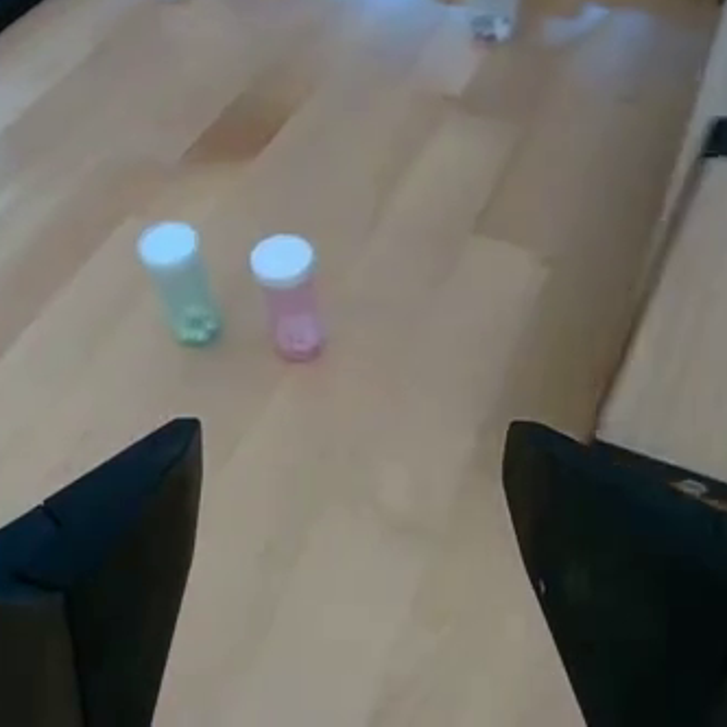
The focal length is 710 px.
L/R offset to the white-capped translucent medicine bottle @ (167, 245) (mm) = 64 to the left
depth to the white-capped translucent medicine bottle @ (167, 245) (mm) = 313
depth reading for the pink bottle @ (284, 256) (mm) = 300
